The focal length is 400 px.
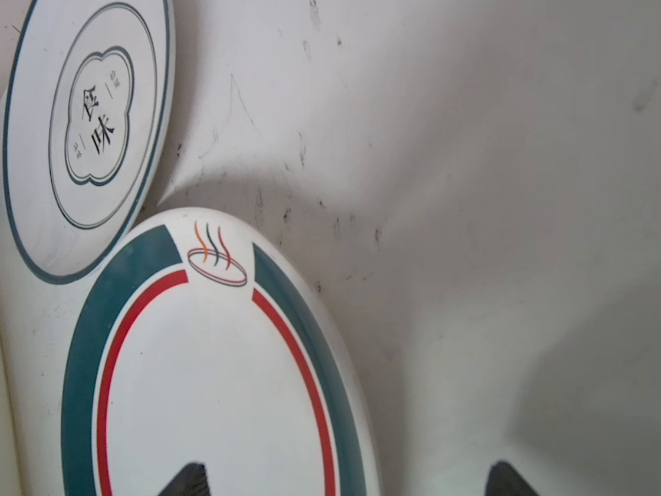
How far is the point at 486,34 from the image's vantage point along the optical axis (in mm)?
115

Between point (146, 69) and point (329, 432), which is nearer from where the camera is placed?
point (329, 432)

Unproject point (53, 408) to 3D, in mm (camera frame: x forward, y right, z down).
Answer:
(251, -171, 93)

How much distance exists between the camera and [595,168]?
9.8cm

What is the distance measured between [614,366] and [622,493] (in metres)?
0.028

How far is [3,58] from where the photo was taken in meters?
0.327

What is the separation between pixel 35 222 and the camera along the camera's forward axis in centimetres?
25.6

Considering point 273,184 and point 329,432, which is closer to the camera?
point 329,432

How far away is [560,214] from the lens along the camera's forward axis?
3.99 inches

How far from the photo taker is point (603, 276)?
0.312 ft

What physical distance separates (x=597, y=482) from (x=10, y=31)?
431 millimetres

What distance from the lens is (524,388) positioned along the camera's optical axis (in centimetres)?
10.4

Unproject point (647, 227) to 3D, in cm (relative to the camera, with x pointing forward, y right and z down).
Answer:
(9.1, 7.5, -0.5)

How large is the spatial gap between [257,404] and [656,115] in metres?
0.153

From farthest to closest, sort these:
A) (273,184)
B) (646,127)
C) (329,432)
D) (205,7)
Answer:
(205,7)
(273,184)
(329,432)
(646,127)

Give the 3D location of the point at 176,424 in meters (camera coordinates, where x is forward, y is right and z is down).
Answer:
(0.185, -0.071, 0.076)

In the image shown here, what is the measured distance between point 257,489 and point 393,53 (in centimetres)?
15.8

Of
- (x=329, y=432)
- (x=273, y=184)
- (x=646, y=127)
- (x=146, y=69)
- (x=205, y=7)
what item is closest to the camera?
(x=646, y=127)

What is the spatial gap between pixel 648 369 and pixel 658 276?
20 millimetres

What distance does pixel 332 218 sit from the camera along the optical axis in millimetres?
143

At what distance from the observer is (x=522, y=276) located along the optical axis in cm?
10.6

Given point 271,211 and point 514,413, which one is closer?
point 514,413

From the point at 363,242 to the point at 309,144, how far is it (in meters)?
0.042
